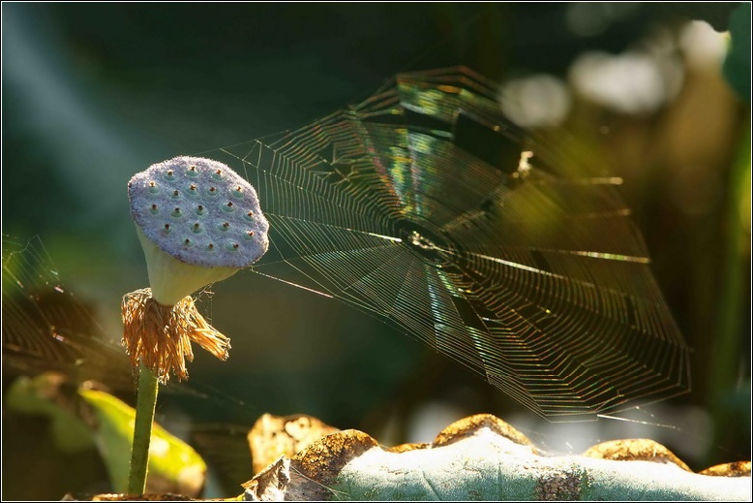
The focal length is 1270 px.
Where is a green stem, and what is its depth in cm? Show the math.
Pixel: (142, 429)
Edge pixels: (135, 493), (148, 368)
Apparent size = sqrt((148 - 135)^2 + (493 - 368)^2) = 126 px
Physical size ≈ 6.3 cm
Depth = focal length * physical size / apparent size = 1270 * 6.3 / 126 = 63.5 cm
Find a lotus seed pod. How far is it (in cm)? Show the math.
Pixel: (195, 224)
Edge pixels: (182, 156), (207, 284)
Apparent size = sqrt((207 - 182)^2 + (284 - 156)^2) = 130 px
Physical size ≈ 6.1 cm
Depth = focal length * physical size / apparent size = 1270 * 6.1 / 130 = 59.6 cm
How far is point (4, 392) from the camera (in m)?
0.926
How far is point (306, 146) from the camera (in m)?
0.930
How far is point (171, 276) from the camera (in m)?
0.602
